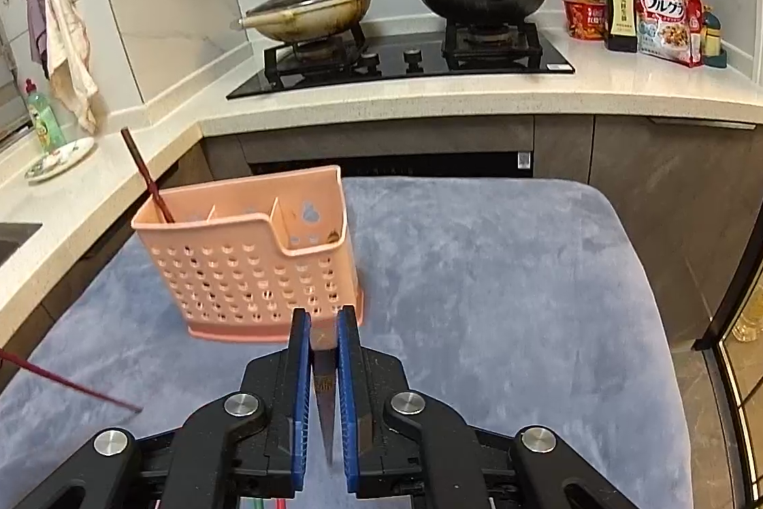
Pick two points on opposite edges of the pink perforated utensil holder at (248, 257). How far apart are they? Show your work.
True size ≈ 16.0 cm
Edge pixels: (236, 178), (259, 342)
Apparent size = √((259 - 236)² + (342 - 178)²) = 166 px
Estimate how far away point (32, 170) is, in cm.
85.1
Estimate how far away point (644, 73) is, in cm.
63.6
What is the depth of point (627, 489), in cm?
19.7
